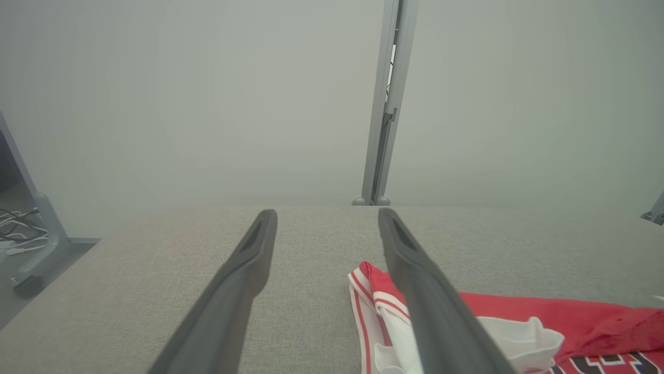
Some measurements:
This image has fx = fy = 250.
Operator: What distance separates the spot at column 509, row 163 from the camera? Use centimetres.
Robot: The spot at column 509, row 163 sits about 75.0 cm away.
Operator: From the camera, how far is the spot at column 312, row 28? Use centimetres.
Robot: Estimated at 58.2 cm.
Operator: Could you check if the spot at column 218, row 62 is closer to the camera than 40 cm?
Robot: no
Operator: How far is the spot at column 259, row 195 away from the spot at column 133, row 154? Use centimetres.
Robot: I'd say 37.0 cm.
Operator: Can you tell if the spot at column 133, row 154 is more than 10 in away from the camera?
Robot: yes
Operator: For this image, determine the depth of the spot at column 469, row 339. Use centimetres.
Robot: It's about 5.4 cm away.
